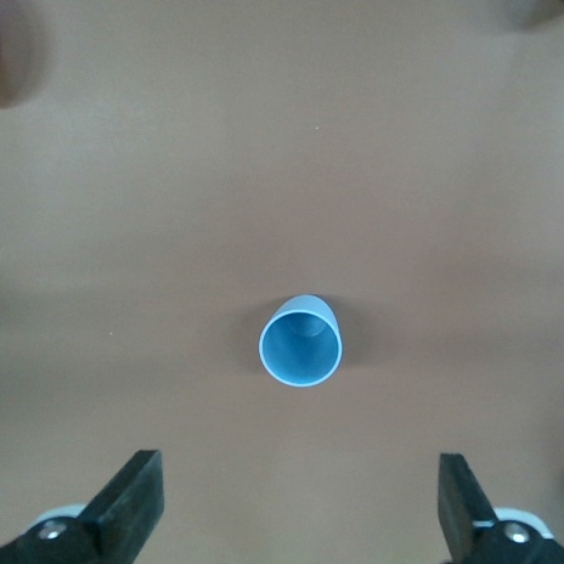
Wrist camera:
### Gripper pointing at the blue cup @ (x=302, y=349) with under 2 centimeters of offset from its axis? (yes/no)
no

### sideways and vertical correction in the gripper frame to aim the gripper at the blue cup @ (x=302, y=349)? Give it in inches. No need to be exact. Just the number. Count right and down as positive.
(-1, 2)

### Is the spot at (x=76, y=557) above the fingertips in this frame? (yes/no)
no

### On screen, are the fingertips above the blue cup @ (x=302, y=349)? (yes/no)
no

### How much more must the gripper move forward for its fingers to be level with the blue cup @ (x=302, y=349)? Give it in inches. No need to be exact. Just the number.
14

